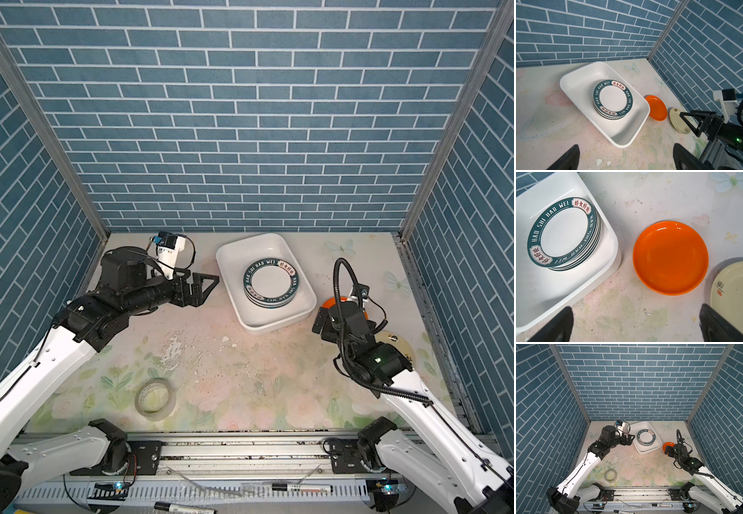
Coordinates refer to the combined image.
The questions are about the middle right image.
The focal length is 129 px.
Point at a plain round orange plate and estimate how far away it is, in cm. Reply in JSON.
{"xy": [669, 257], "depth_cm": 28.1}
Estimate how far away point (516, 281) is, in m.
0.291
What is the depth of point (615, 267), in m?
0.263
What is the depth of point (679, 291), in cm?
24.2
